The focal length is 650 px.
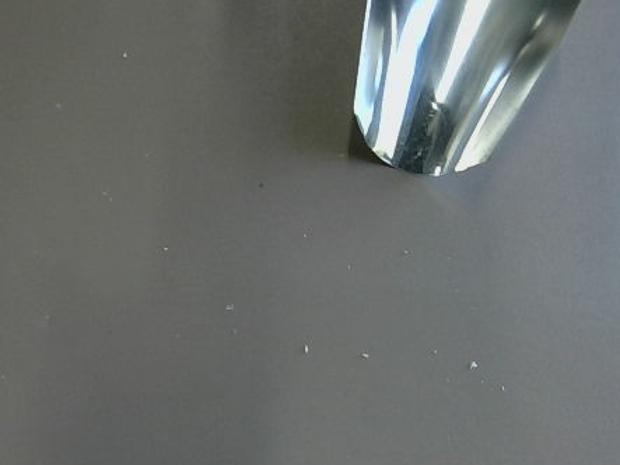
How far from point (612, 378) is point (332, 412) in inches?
5.10

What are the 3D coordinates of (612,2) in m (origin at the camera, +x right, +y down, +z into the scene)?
(0.147, -0.113, 0.323)

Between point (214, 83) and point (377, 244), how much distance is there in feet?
0.367

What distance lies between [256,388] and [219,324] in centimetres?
3.5

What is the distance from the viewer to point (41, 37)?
1.043ft

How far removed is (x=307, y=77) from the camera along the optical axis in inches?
12.52

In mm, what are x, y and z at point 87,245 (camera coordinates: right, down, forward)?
(-107, 6, 307)

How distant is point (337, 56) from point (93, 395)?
20.0cm

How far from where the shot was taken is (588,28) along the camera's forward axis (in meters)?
0.321

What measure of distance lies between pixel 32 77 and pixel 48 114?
0.067 feet

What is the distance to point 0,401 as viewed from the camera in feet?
0.977

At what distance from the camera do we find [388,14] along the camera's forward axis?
0.295 metres

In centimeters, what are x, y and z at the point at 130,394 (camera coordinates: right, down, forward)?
(-8.4, 7.6, 29.9)

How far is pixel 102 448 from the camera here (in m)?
0.296

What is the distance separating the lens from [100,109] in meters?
0.314

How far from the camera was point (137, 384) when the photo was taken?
0.299 meters

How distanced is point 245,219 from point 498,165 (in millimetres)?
124

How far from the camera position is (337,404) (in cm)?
30.0

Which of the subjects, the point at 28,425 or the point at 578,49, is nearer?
the point at 28,425
